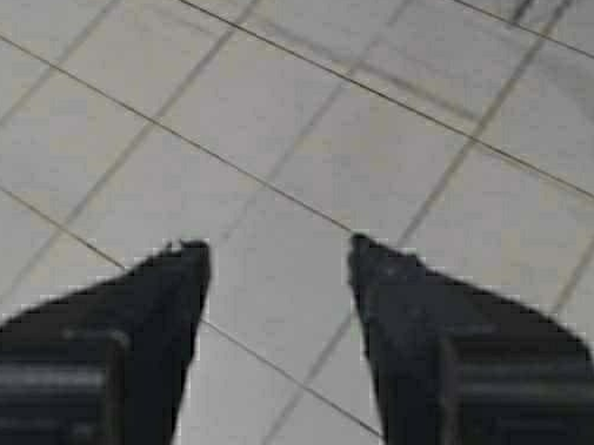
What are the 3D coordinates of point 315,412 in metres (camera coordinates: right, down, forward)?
(0.032, 0.323, 1.293)

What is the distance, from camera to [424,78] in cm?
151.8

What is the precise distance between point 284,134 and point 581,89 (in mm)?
584

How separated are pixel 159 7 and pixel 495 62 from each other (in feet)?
2.40

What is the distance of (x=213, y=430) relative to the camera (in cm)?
129.6

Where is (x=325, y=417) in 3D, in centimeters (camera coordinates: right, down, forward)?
(4.8, 33.0, 128.8)

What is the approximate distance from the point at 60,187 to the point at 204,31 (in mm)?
449

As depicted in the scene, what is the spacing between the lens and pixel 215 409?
4.301ft

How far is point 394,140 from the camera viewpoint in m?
1.48

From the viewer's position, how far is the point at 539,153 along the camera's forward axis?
1.42m

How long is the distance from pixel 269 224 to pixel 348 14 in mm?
496

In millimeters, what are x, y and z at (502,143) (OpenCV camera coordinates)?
(391, -150, 1440)

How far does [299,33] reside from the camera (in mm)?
1595

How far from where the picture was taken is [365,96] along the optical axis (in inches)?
59.84

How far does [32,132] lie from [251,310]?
60.9 cm

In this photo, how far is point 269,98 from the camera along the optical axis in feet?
5.08

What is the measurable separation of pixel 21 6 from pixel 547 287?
4.172ft

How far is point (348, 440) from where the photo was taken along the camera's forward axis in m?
1.27
